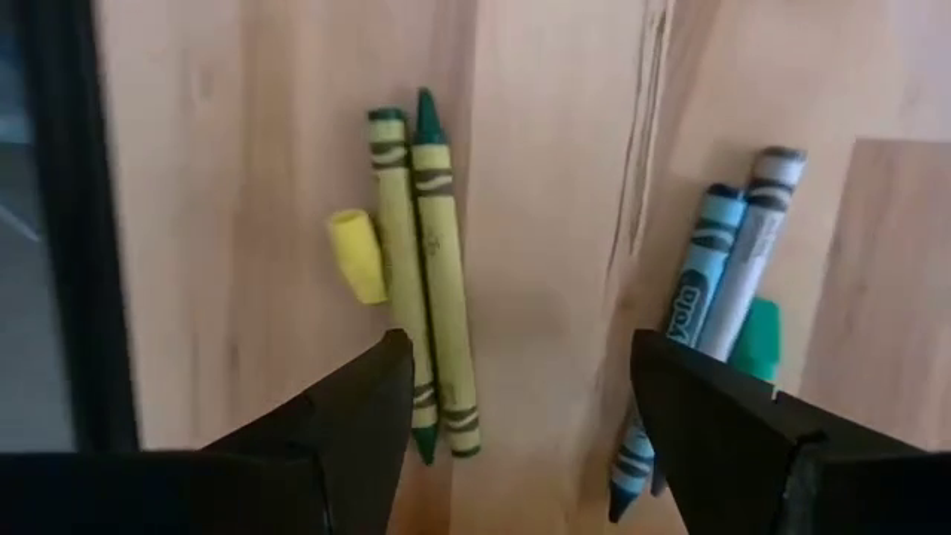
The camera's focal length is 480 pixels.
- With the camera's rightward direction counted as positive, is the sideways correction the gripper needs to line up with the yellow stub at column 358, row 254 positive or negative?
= negative
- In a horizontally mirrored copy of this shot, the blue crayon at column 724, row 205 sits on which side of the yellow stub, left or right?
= left
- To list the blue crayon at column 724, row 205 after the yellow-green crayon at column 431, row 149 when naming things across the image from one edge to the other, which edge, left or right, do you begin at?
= left
